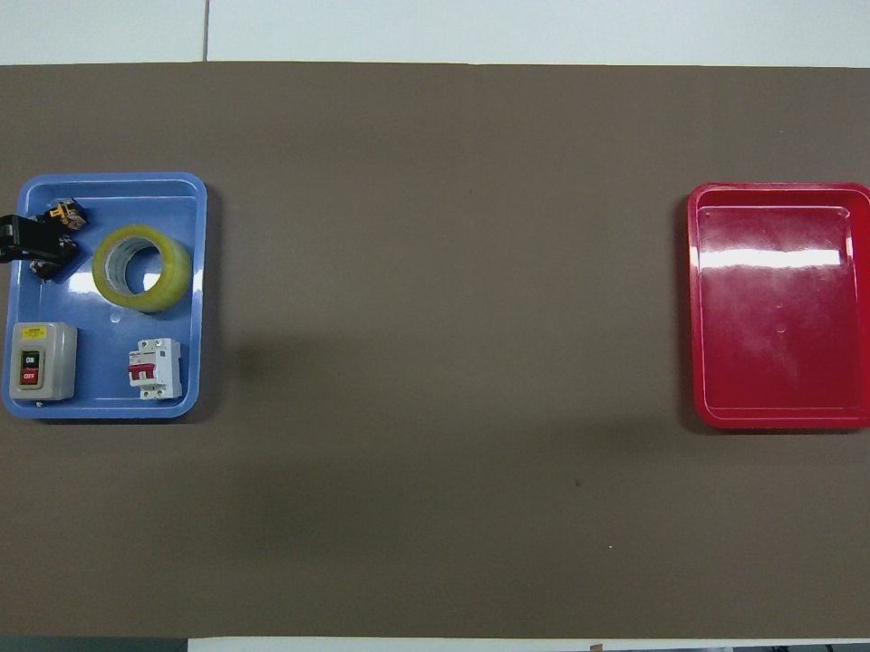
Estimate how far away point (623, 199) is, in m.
0.881
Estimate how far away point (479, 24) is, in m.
0.915
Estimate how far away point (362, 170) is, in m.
0.882
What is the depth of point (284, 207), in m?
0.880
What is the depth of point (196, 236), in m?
0.848
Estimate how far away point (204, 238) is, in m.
0.843
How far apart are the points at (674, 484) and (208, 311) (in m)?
0.670
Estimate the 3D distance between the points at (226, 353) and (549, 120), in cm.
55.8
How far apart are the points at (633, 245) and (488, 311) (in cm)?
22.5
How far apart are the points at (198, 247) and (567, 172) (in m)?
0.523
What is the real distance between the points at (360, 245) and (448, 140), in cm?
19.6
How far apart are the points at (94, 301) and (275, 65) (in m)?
0.418
